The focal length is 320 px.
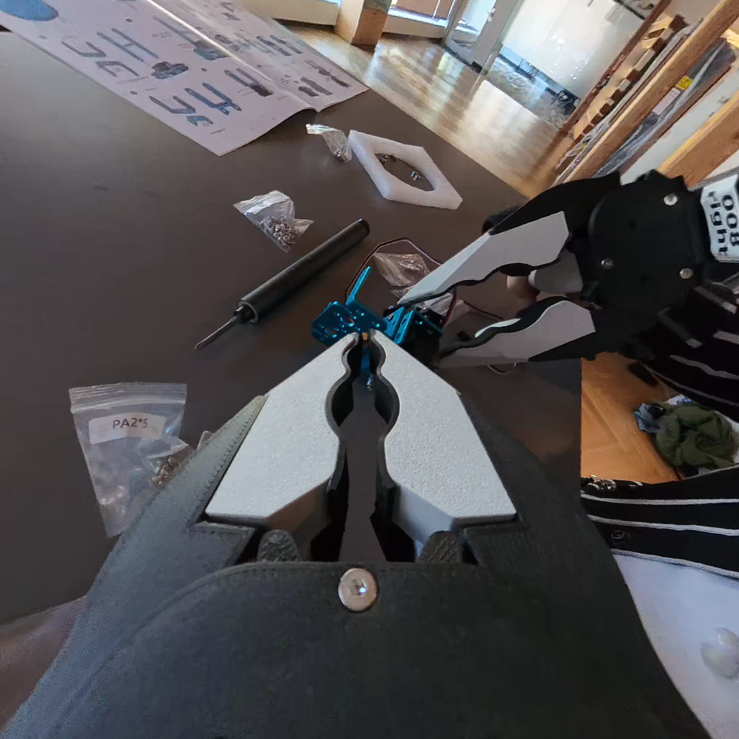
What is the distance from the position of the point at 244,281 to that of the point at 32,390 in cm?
12.1

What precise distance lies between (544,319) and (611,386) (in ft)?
9.060

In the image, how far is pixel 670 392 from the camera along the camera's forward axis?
266.5 cm

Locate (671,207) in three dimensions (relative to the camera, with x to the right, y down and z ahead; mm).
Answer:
(160, -87, 170)

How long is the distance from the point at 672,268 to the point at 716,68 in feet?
20.270

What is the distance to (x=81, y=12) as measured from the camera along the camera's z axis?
1.007 ft

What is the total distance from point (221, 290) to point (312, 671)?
8.17 inches

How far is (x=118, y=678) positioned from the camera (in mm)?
43

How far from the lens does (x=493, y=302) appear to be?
0.330m

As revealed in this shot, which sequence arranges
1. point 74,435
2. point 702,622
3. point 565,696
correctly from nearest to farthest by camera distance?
1. point 565,696
2. point 74,435
3. point 702,622

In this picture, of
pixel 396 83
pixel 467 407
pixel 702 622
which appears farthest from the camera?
pixel 396 83

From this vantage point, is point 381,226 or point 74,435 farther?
point 381,226

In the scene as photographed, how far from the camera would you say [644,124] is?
416.9 centimetres

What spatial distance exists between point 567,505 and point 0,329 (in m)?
0.230

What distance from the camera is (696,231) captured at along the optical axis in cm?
17.2

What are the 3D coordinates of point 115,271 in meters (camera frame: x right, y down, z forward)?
(-0.147, -0.057, 0.185)

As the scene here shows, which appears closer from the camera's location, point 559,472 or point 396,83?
point 559,472

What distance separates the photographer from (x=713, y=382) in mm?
286

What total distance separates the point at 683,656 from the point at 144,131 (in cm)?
50.0

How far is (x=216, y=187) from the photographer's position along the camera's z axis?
0.259 m

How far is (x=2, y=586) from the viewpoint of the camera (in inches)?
4.29

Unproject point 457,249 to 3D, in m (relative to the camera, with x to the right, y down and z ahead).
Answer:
(0.098, -0.136, 0.360)
